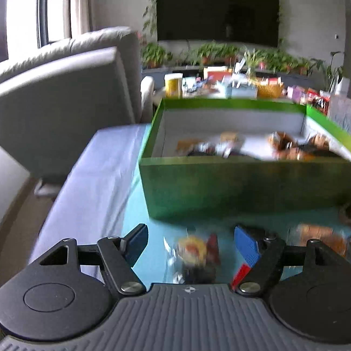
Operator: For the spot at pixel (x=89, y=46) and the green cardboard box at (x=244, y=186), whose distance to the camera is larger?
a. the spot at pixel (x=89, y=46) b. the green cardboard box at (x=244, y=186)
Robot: a
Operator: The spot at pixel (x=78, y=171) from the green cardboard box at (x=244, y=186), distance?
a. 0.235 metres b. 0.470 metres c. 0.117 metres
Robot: a
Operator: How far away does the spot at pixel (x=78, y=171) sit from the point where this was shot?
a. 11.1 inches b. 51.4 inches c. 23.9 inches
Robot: a
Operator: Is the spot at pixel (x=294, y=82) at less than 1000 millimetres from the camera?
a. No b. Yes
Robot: a
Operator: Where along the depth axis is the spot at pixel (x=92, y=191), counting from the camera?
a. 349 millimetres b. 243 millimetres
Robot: b
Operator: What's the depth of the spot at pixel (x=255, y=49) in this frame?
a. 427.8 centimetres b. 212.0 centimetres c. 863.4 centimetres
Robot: b
